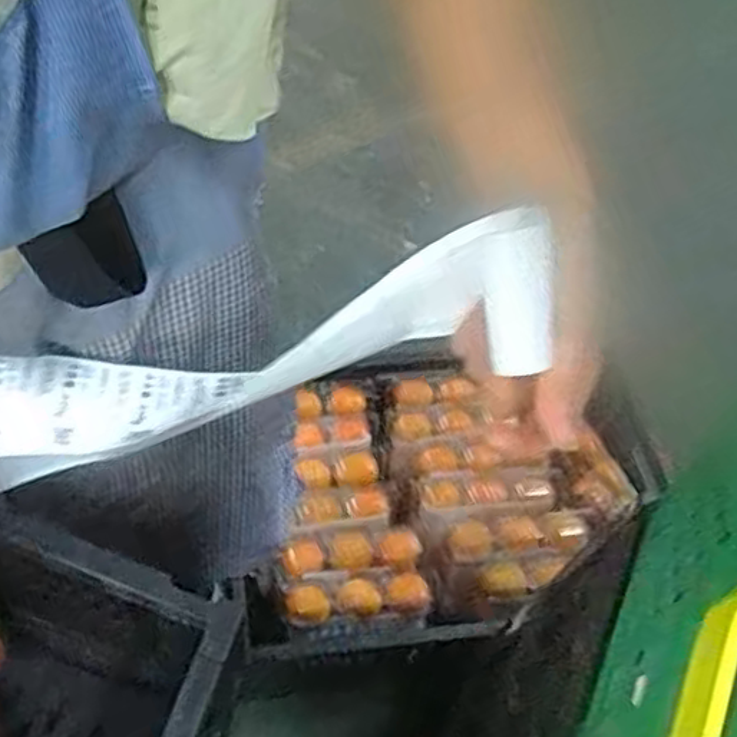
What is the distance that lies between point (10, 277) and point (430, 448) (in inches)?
33.63

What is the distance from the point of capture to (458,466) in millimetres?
1187

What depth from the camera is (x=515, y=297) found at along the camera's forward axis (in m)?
0.375

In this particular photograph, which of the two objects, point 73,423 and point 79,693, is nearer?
point 73,423

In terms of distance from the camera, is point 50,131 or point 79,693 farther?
point 79,693

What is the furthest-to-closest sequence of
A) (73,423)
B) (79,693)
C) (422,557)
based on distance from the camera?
(422,557) → (79,693) → (73,423)

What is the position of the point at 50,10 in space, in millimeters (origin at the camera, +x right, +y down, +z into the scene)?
(-96, -107, 244)

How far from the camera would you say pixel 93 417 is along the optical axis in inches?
17.52

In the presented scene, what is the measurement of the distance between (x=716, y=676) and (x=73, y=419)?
334mm

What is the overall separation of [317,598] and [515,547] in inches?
10.64

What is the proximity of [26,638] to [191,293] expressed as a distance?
0.327m

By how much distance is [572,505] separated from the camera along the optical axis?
119.3cm

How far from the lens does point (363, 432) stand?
1.179 metres

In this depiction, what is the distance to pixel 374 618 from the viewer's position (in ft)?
3.455

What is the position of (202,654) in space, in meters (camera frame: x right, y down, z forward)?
(-0.088, 0.149, 0.438)

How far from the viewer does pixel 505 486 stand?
1.172 meters

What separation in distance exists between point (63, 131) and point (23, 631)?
0.469 meters

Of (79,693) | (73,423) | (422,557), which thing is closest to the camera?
(73,423)

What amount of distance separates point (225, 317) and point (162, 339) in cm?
4.3

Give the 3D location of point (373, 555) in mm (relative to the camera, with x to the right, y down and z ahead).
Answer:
(1, 237, 1090)

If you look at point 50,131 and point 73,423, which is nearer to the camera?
point 50,131

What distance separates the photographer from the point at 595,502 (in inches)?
46.55

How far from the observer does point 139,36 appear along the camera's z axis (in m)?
0.270
